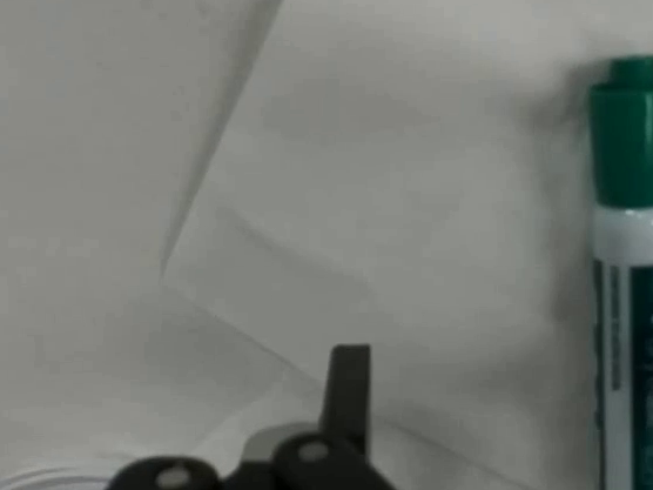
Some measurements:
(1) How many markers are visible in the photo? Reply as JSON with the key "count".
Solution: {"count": 1}
(2) Check if the green cap at 639,140 is closer to camera than the point at 143,418. Return a boolean.
Solution: true
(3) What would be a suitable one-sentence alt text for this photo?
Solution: A green-capped marker lies at the right of a pale, creased surface, with a dark gripper at the bottom.
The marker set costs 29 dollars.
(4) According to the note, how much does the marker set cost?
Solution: The marker set costs 29 dollars.
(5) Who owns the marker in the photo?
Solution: Can't tell from the photo.
